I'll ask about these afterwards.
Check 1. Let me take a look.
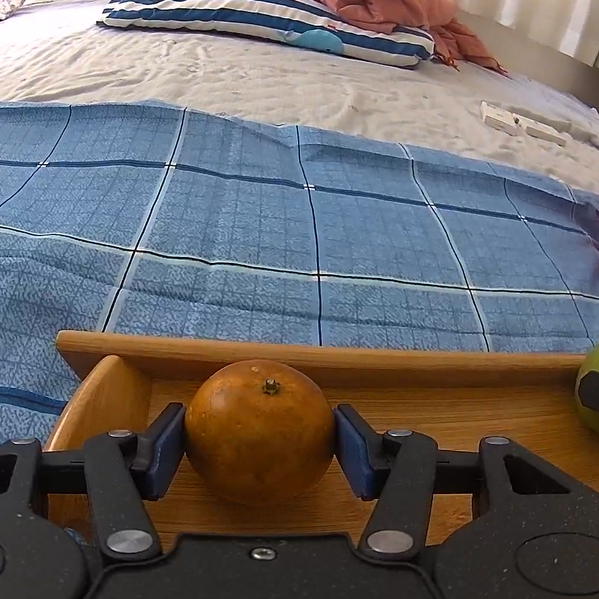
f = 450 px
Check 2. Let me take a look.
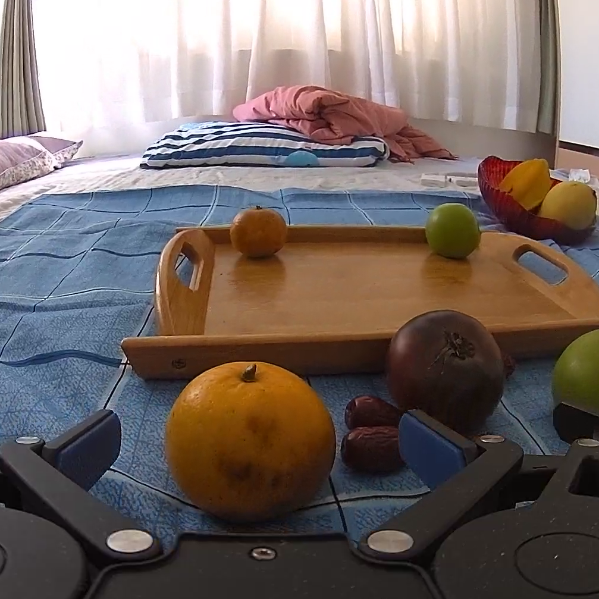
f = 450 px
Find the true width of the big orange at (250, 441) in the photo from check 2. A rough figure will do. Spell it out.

six centimetres

